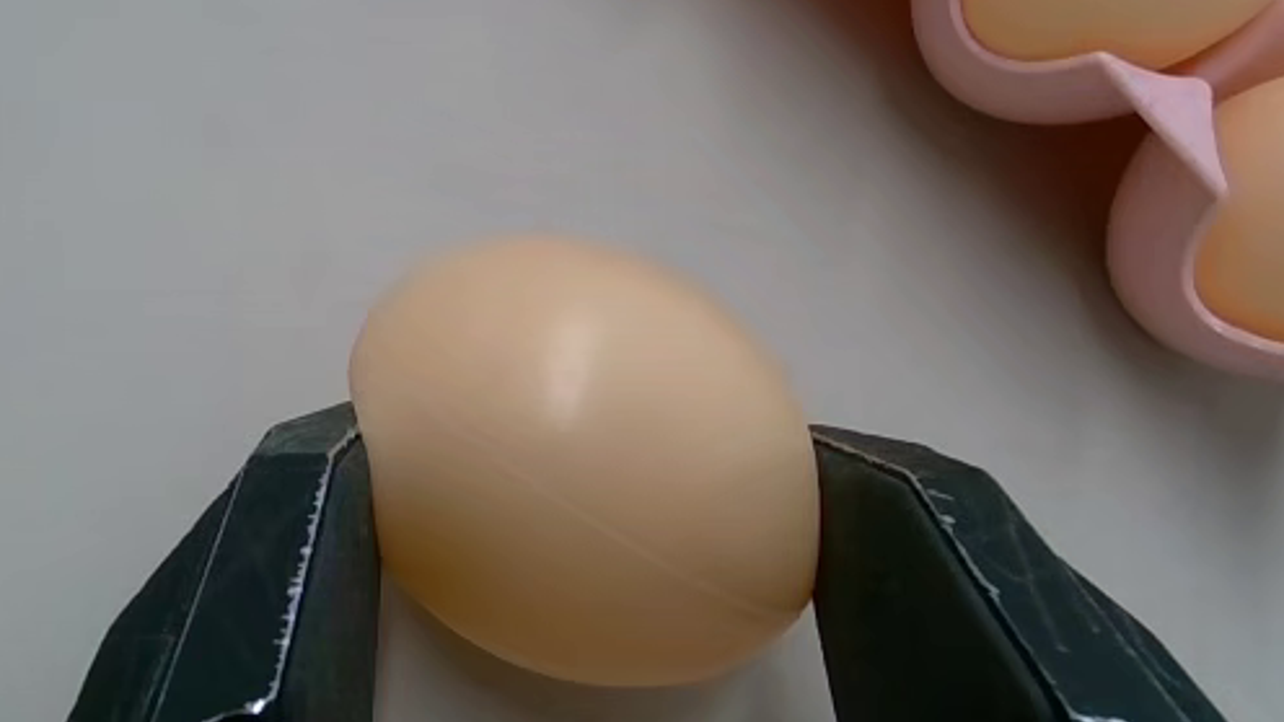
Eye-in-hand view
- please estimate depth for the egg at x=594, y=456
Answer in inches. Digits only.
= 3.2
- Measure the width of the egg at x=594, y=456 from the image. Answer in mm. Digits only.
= 38
